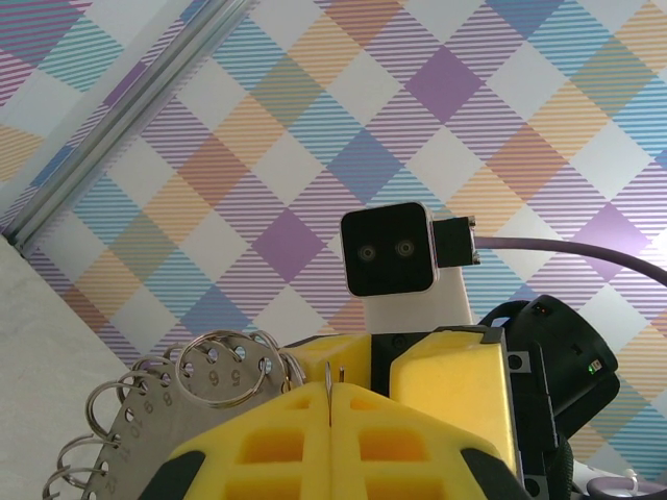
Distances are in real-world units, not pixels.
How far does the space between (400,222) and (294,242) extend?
48.5 centimetres

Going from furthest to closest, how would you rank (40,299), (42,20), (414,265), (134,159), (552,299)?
(134,159) > (40,299) > (42,20) > (552,299) > (414,265)

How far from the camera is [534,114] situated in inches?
24.64

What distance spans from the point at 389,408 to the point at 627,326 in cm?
71.8

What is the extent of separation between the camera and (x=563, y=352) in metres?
0.220

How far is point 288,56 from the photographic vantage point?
2.162 ft

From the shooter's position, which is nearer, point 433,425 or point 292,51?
point 433,425

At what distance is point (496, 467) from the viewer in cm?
5.9

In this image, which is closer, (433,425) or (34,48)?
(433,425)

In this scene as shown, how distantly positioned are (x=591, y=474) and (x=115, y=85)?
74.0 centimetres

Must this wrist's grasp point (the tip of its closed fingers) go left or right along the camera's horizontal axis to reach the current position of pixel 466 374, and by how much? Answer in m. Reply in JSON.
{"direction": "right", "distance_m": 0.034}

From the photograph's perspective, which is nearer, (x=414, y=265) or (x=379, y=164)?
(x=414, y=265)

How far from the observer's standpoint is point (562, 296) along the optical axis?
633 mm

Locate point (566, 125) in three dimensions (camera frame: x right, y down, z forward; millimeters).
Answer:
(367, -193, 622)

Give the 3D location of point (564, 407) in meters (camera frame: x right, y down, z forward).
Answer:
(0.131, 0.087, 0.225)

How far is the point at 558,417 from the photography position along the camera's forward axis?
0.230 meters

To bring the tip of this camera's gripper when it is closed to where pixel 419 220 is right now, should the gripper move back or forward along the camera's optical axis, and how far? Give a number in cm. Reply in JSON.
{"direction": "forward", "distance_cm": 9.5}

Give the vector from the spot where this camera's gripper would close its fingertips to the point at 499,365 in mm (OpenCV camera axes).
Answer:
(45, -5, 15)

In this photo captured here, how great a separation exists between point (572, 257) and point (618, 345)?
0.503 ft

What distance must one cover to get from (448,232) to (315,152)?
1.650ft

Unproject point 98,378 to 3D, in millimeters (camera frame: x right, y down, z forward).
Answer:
(-312, 173, 552)

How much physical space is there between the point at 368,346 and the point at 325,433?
101 mm

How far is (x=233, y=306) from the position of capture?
678 mm

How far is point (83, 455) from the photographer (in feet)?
1.457

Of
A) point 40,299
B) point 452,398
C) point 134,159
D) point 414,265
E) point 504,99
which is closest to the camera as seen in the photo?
point 452,398

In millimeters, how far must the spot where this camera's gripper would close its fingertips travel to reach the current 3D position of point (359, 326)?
577

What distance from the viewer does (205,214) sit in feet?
2.226
